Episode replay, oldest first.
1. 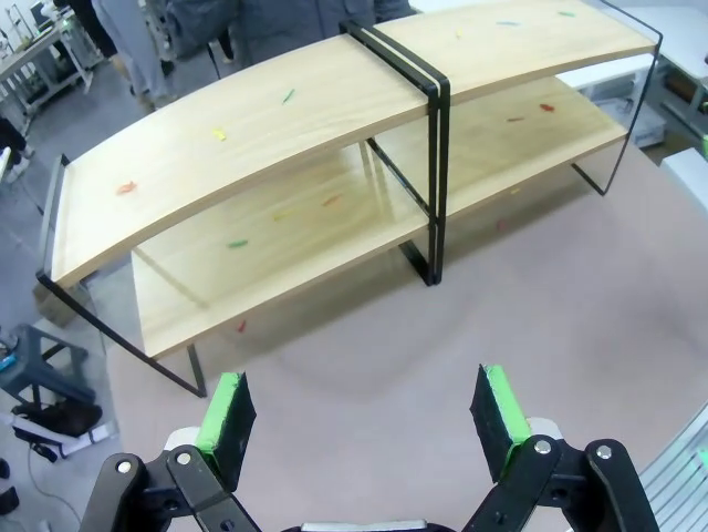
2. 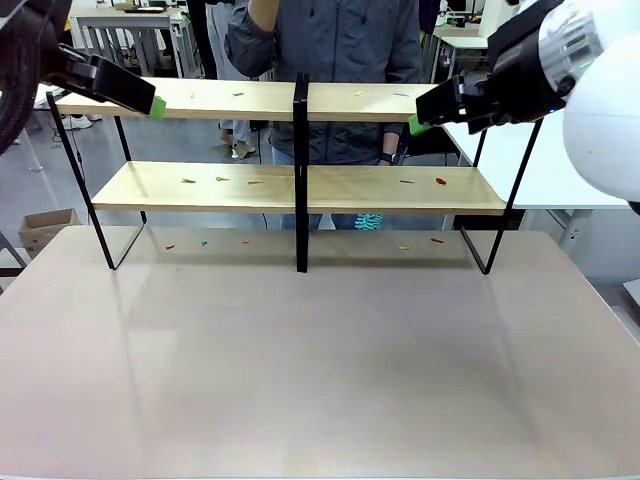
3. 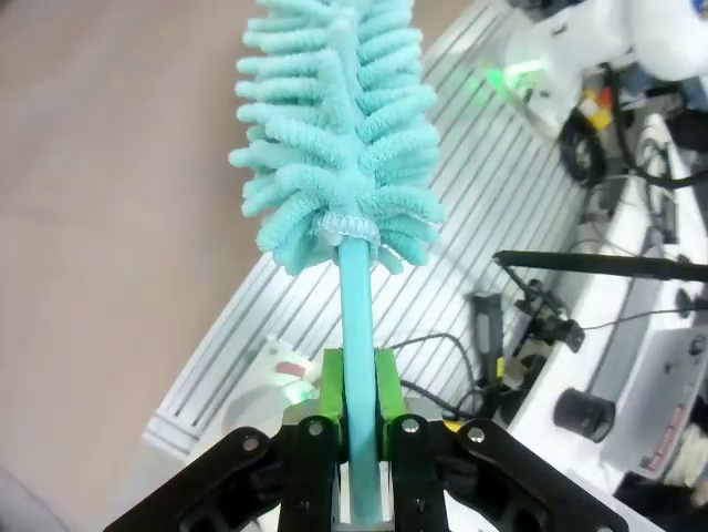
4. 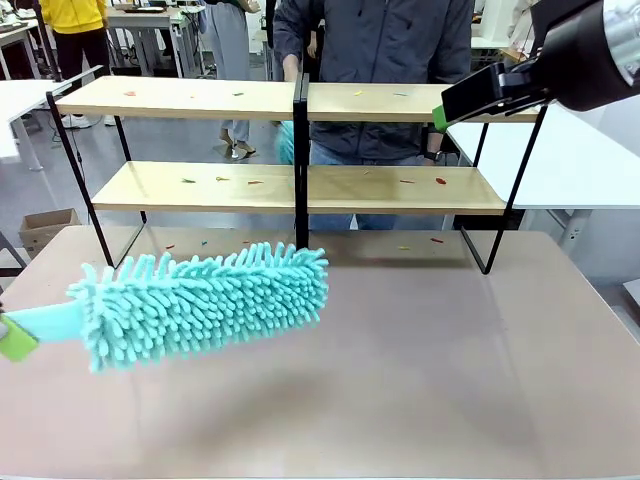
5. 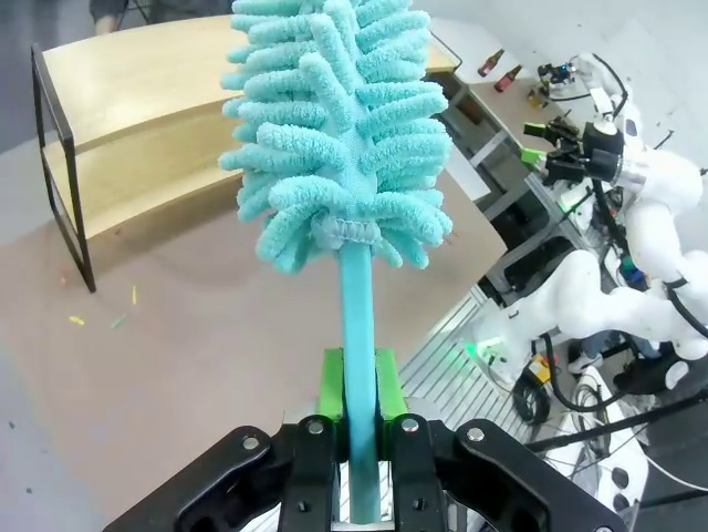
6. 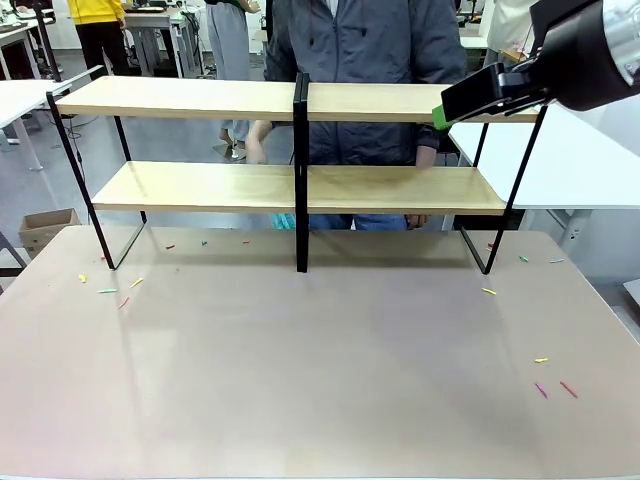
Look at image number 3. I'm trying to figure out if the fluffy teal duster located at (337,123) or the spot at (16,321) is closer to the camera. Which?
I'd say the fluffy teal duster located at (337,123).

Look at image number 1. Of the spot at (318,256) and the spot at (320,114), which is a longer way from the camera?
Farther: the spot at (318,256)

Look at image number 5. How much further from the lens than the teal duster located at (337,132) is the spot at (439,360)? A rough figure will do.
About 37 inches further away.

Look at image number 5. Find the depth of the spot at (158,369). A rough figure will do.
Estimated at 23 inches.

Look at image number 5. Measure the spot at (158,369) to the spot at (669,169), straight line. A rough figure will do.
Estimated: 36 inches.

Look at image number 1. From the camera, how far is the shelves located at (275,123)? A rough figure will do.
About 14 inches from the camera.

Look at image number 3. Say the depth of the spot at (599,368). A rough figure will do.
The spot at (599,368) sits about 27 inches away.

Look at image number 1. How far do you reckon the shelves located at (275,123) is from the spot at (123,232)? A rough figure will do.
7 inches or so.

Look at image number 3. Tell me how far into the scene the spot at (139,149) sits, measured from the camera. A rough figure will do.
Estimated at 14 inches.

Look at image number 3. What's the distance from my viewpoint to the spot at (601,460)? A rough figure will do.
Its depth is about 29 inches.

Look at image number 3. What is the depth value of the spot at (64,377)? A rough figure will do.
Estimated at 13 inches.

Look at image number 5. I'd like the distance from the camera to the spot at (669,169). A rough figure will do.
Depth: 20 inches.

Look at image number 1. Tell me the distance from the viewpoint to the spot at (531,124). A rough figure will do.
Roughly 22 inches.

